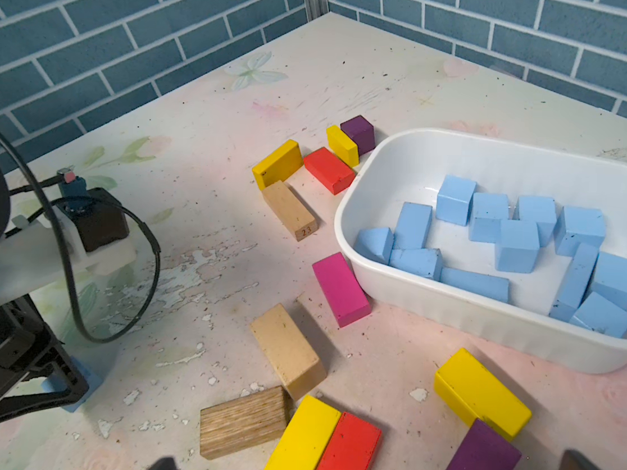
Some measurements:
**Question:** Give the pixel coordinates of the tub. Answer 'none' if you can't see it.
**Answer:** (513,338)

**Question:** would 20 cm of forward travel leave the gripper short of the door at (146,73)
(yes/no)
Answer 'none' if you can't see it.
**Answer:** none

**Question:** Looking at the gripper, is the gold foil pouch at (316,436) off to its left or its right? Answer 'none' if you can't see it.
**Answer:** none

